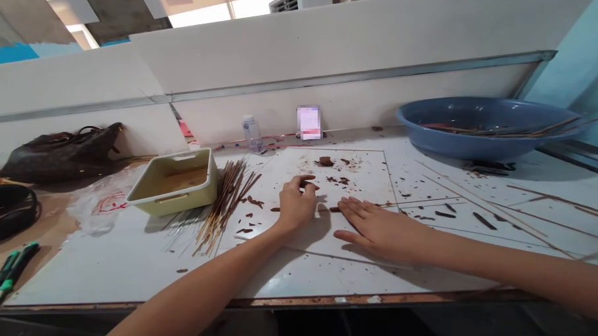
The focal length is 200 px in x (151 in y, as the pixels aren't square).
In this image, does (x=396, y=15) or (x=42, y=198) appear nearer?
(x=396, y=15)

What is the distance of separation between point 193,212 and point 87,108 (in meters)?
0.73

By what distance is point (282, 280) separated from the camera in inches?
13.74

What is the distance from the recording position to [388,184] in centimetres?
53.7

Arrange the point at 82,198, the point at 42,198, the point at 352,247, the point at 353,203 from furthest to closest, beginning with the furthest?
the point at 42,198, the point at 82,198, the point at 353,203, the point at 352,247

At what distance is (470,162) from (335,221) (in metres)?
0.45

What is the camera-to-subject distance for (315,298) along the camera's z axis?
12.93 inches

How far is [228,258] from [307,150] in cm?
50.4

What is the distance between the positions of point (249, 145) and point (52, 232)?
63.1cm

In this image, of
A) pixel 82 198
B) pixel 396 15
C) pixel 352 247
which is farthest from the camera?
pixel 396 15

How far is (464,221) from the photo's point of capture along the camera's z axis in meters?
0.44

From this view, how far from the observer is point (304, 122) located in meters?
0.75

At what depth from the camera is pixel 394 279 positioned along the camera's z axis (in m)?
0.34

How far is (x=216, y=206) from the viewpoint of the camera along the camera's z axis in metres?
0.51

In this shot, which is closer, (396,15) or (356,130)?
(396,15)

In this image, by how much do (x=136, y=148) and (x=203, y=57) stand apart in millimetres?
624

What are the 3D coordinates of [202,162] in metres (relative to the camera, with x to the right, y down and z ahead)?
(-0.327, -0.024, 0.656)

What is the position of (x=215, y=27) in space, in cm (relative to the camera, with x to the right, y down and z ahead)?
(-23.8, -53.8, 51.9)

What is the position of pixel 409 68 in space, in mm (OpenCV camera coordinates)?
(337, -409, 631)

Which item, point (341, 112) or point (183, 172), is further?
point (341, 112)

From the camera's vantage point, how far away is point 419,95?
2.473 feet

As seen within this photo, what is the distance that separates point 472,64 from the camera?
66.4 centimetres

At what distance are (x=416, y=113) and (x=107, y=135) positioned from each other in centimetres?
117.5
